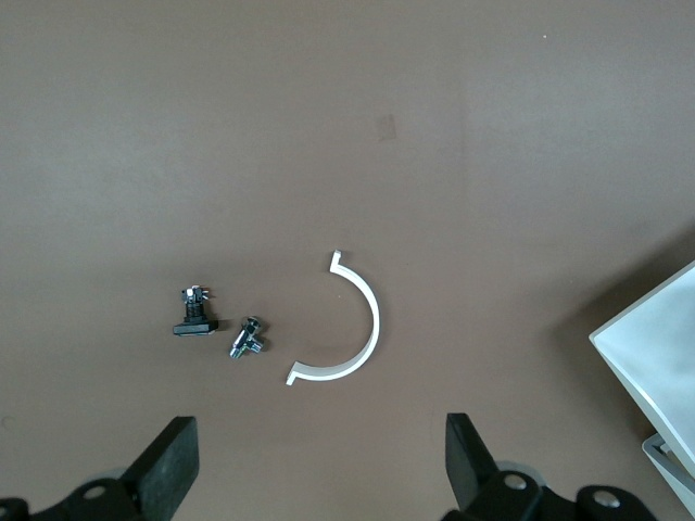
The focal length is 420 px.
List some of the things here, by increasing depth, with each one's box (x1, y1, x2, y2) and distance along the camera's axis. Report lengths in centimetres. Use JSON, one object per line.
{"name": "small metal connector", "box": [229, 317, 264, 359], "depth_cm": 56.3}
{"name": "white curved plastic piece", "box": [287, 250, 380, 385], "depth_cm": 57.2}

